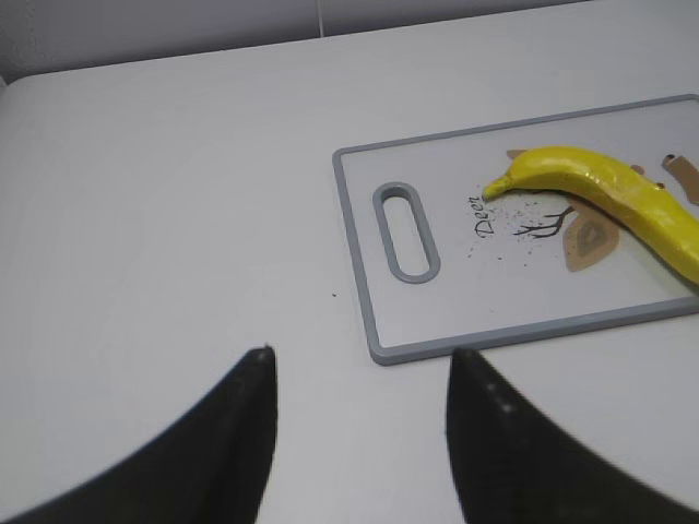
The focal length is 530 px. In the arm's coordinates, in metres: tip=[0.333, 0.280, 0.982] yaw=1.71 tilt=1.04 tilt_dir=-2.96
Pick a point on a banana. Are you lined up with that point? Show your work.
Banana: pixel (639, 202)
Spot straight below the gripper: below the image
Offset right in the image ≈ 0.200 m
Offset up in the image ≈ 0.234 m
Image right, in the arm's axes = (cos(yaw), sin(yaw)) = (cos(1.71), sin(1.71)) = (-0.139, 0.990)
Image up, in the arm's axes = (-sin(yaw), cos(yaw)) = (-0.990, -0.139)
Move = offset right · image right + offset up · image up = 0.200 · (-0.139, 0.990) + 0.234 · (-0.990, -0.139) = (-0.259, 0.165) m
Target = tip + move = (0.333, 0.280) + (-0.259, 0.165) = (0.074, 0.445) m
Length of the move = √((-0.259)² + 0.165²) = 0.307 m
Lined up (within 0.02 m)? 0.307 ≥ 0.02, so no
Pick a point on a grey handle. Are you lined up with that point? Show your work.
Grey handle: pixel (391, 190)
Spot straight below the gripper: below the image
Offset right in the image ≈ 0.016 m
Offset up in the image ≈ 0.289 m
Image right, in the arm's axes = (cos(yaw), sin(yaw)) = (cos(1.71), sin(1.71)) = (-0.139, 0.990)
Image up, in the arm's axes = (-sin(yaw), cos(yaw)) = (-0.990, -0.139)
Move = offset right · image right + offset up · image up = 0.016 · (-0.139, 0.990) + 0.289 · (-0.990, -0.139) = (-0.288, -0.024) m
Target = tip + move = (0.333, 0.280) + (-0.288, -0.024) = (0.045, 0.256) m
Length of the move = √((-0.288)² + (-0.024)²) = 0.289 m
Lined up (within 0.02 m)? 0.289 ≥ 0.02, so no
